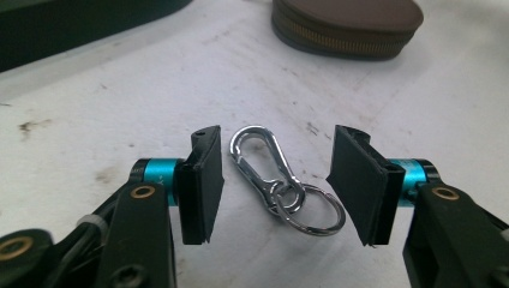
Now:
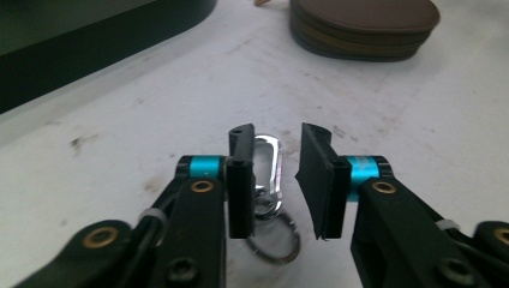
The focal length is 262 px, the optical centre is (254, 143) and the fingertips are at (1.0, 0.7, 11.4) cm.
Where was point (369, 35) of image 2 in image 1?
[350, 31]
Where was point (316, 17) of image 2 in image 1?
[298, 11]
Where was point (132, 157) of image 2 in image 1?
[87, 145]
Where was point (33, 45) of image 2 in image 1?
out of view
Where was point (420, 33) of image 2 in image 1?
[403, 33]
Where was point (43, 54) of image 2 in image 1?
out of view
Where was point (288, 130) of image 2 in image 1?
[259, 124]
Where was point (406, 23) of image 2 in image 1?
[388, 21]
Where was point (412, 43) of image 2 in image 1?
[394, 44]
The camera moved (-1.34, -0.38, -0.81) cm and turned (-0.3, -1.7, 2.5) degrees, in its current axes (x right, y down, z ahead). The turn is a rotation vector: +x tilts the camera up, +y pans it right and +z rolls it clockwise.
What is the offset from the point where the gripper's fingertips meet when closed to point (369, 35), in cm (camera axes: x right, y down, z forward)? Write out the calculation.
Same point in image 1: (350, 31)
Lens distortion: small
Corrected for the turn = (350, 31) rotated by (0.3, 1.7, -2.5) degrees = (354, 24)
Disparity in x = 354 - 369 = -15 px
Pixels from centre = 354 - 254 = 100 px
Depth = (focal length · move right - pixels from centre · move ahead) / disparity = (262 · (-1.34) - 100 · (-0.81)) / (-15) = (-351.08 - (-81)) / (-15) = -270.08 / (-15) = 18.0 cm
Right of the camera = (x - centre x) · depth / focal length = (369 - 254) · 18.0 / 262 = 7.9 cm
Down from the camera = (y - centre y) · depth / focal length = (35 - 143) · 18.0 / 262 = -7.4 cm
From the fingertips = (right, down, depth) - fingertips = (7.9, -7.4, 18.0) - (1.0, 0.7, 11.4) = (6.9, -8.1, 6.6) cm
Would the fingertips close on that exact spot? no
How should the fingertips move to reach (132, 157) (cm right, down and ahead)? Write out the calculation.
Same point in image 1: (87, 145)
Lens distortion: small
Corrected for the turn = (87, 145) rotated by (0.3, 1.7, -2.5) degrees = (98, 151)
Disparity in x = 98 - 132 = -34 px
Pixels from centre = 98 - 254 = -156 px
Depth = (focal length · move right - pixels from centre · move ahead) / disparity = (262 · (-1.34) - (-156) · (-0.81)) / (-34) = (-351.08 - 126.36) / (-34) = -477.44 / (-34) = 14.0 cm
Right of the camera = (x - centre x) · depth / focal length = (132 - 254) · 14.0 / 262 = -6.5 cm
Down from the camera = (y - centre y) · depth / focal length = (157 - 143) · 14.0 / 262 = 0.7 cm
From the fingertips = (right, down, depth) - fingertips = (-6.5, 0.7, 14.0) - (1.0, 0.7, 11.4) = (-7.5, 0.0, 2.6) cm
Would the fingertips close on that exact spot? no
